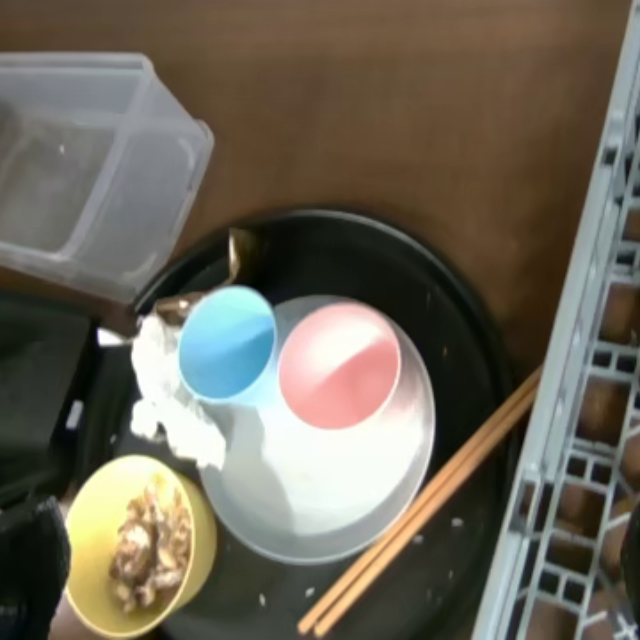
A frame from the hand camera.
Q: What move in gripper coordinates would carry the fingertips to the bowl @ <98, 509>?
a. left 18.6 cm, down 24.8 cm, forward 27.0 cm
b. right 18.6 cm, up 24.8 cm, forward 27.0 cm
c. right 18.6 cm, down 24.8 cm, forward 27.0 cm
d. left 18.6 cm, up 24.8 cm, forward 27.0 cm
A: a.
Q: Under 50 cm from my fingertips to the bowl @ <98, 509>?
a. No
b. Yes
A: b.
